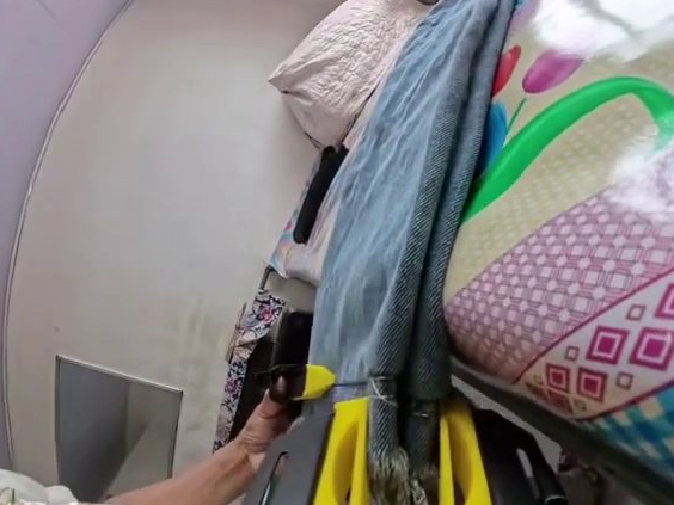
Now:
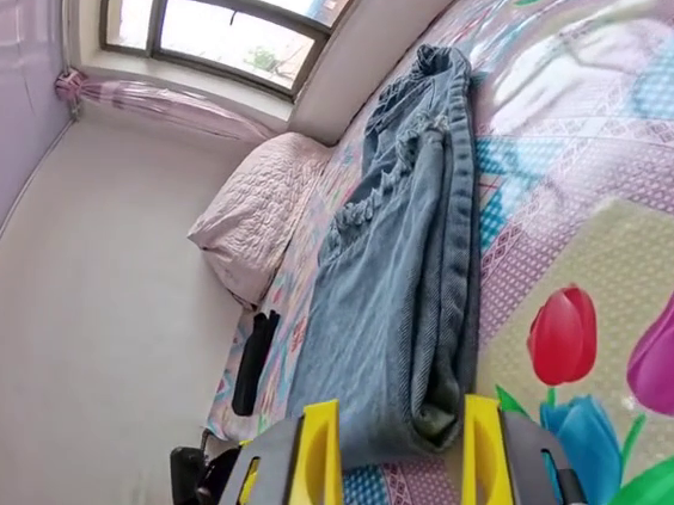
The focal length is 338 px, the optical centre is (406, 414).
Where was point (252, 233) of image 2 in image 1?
[335, 79]
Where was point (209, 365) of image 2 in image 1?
[279, 205]
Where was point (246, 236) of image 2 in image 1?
[329, 82]
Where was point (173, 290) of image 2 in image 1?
[250, 131]
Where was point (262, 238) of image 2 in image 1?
[345, 84]
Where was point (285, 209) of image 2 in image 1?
[372, 59]
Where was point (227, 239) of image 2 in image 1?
[309, 83]
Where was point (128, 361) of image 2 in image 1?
[198, 197]
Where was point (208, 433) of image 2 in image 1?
[270, 270]
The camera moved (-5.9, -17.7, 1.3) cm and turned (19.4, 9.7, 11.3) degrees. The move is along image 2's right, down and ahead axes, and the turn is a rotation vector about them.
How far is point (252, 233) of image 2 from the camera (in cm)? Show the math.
Same point in image 1: (335, 79)
Lens distortion: too large to triangulate
Depth by eye ≈ 180.1 cm
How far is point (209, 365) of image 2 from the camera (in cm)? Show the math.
Same point in image 1: (279, 205)
Lens distortion: too large to triangulate
Depth by eye ≈ 227.8 cm
